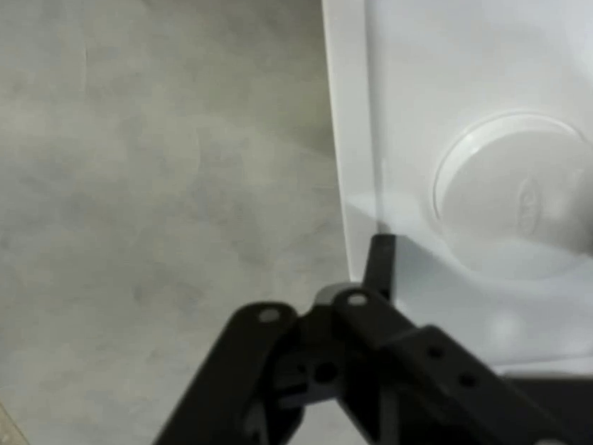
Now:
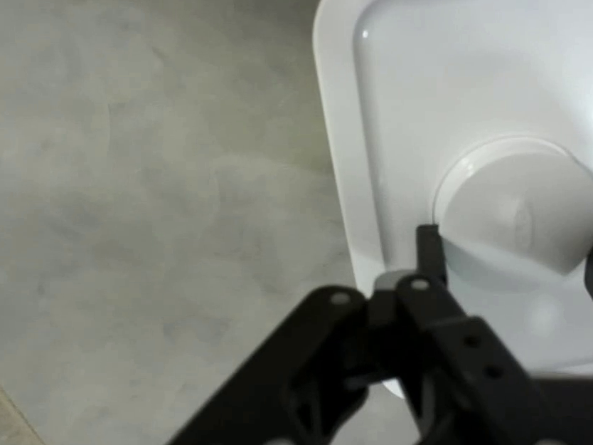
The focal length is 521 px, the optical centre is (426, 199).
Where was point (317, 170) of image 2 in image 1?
[304, 135]
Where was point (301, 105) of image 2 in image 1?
[292, 64]
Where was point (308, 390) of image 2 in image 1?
on the gripper
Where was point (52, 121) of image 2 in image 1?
[24, 62]
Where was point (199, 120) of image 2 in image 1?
[182, 73]
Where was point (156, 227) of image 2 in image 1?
[131, 185]
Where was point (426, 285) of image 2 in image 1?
on the gripper
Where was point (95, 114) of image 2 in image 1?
[71, 59]
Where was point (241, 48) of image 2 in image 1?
out of view
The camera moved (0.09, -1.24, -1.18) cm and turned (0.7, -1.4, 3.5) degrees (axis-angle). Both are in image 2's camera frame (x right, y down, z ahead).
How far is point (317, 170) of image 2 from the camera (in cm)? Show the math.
In image 1: (304, 135)
Lens distortion: small
Without the rotation = (304, 135) rotated by (-0.7, 1.4, -3.5) degrees = (314, 149)
Disparity in y = 149 − 170 = -21 px
Pixels from centre = 149 − 199 = -50 px
Depth = (focal length × move down − pixels from centre × move ahead) ÷ disparity = (521 × (-1.24) − (-50) × (-1.18)) ÷ (-21) = (-646.04 − 59) ÷ (-21) = -705.04 ÷ (-21) = 33.6 cm
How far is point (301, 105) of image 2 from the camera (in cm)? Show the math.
In image 1: (292, 64)
Lens distortion: small
Without the rotation = (292, 64) rotated by (-0.7, 1.4, -3.5) degrees = (298, 80)
Disparity in y = 80 − 105 = -25 px
Pixels from centre = 80 − 199 = -119 px
Depth = (focal length × move down − pixels from centre × move ahead) ÷ disparity = (521 × (-1.24) − (-119) × (-1.18)) ÷ (-25) = (-646.04 − 140.42) ÷ (-25) = -786.46 ÷ (-25) = 31.5 cm
